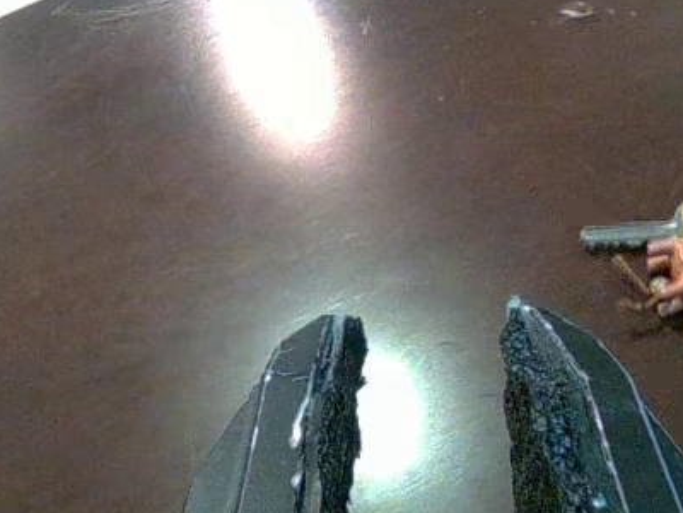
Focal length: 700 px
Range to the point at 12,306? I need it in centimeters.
30.2

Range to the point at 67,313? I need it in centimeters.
29.0

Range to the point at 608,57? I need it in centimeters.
29.4

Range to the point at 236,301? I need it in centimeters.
26.8

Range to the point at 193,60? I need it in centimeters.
38.4

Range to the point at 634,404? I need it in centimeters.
8.1

